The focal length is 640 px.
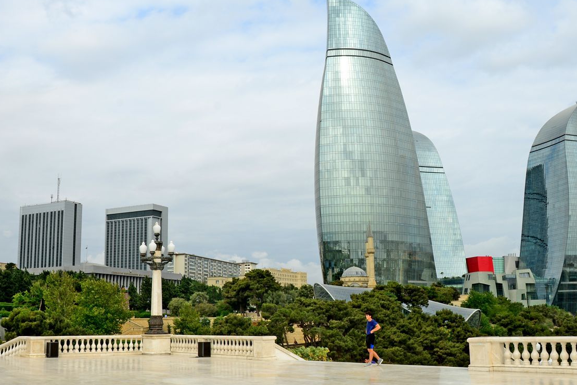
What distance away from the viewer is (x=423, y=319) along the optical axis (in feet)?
191

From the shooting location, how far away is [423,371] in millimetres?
17811

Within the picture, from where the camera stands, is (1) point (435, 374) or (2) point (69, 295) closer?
(1) point (435, 374)

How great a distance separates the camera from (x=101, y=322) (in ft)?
203

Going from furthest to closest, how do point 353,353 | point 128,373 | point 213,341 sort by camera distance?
point 353,353 → point 213,341 → point 128,373

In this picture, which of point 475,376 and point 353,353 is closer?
point 475,376

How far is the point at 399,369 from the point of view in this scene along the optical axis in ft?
61.2

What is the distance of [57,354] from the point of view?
85.9 ft

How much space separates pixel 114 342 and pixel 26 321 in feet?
101

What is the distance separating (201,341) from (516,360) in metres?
14.0

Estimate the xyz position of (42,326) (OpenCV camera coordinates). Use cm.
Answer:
(-2059, 1131, 5341)

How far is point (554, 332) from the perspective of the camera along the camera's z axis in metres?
73.4

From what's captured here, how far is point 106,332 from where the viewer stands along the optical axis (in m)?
61.4

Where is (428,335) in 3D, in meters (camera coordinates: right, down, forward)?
(11.72, 12.03, 53.09)

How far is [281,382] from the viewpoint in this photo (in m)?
15.6

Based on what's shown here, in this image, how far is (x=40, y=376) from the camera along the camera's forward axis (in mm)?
17416

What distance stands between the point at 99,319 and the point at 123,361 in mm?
40245

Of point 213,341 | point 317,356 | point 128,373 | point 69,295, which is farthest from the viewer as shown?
point 69,295

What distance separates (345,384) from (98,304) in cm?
5241

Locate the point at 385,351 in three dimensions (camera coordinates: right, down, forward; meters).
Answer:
(7.31, 12.01, 47.68)

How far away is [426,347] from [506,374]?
38488 mm

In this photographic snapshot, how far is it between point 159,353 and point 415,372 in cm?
1413

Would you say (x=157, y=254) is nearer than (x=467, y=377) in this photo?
No
